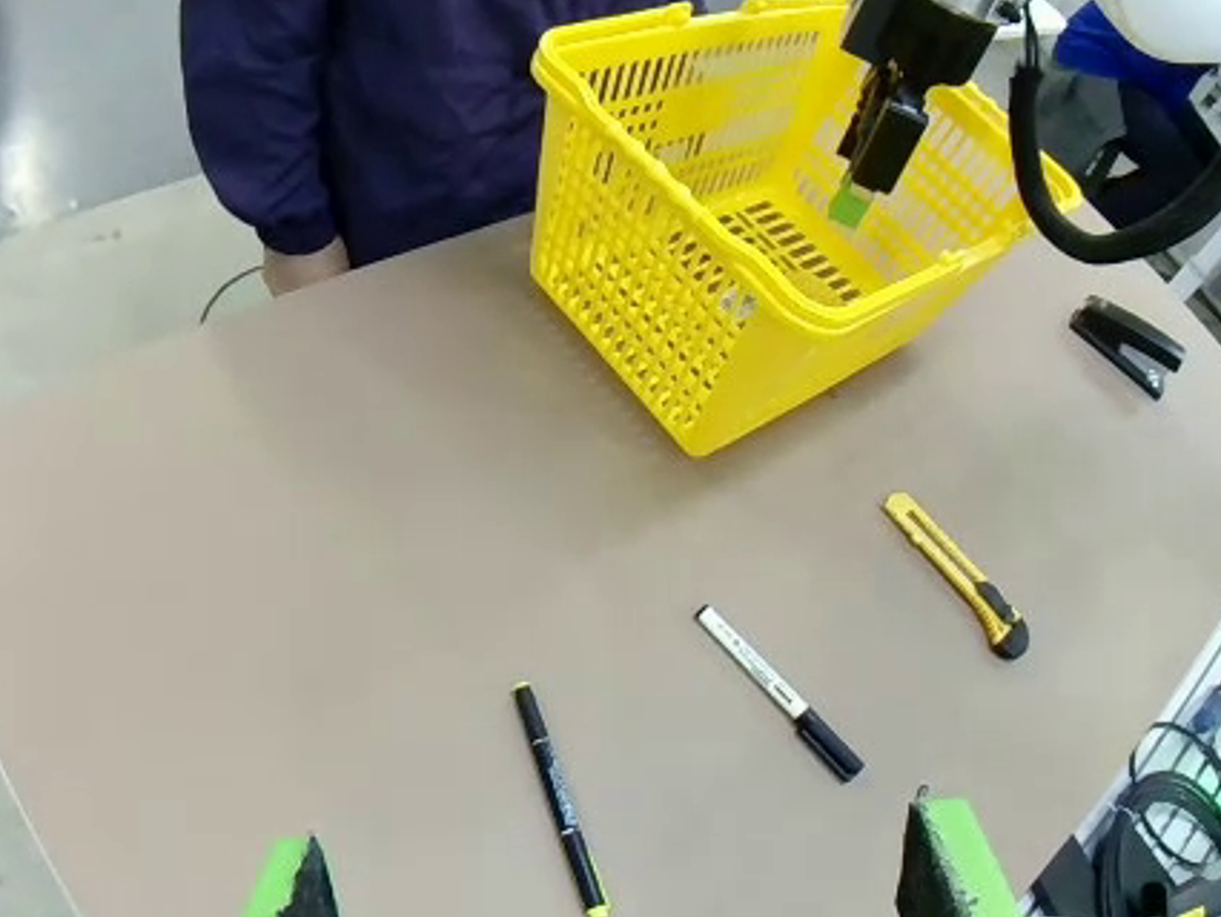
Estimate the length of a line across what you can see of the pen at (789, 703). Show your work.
Actual size ≈ 13.8 cm
Endpoints: (701, 608), (854, 774)
Apparent size = √((854 - 701)² + (774 - 608)²) = 226 px
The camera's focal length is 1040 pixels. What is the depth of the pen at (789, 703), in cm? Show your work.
Distance from the camera = focal length × actual size / apparent size = 1040 × 13.8 / 226 = 63.5 cm
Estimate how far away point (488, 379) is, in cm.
67.3
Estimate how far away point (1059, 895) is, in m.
0.74
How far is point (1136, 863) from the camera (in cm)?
77.1
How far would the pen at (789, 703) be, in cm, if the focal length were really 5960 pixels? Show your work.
Distance from the camera = focal length × actual size / apparent size = 5960 × 13.8 / 226 = 363.9 cm
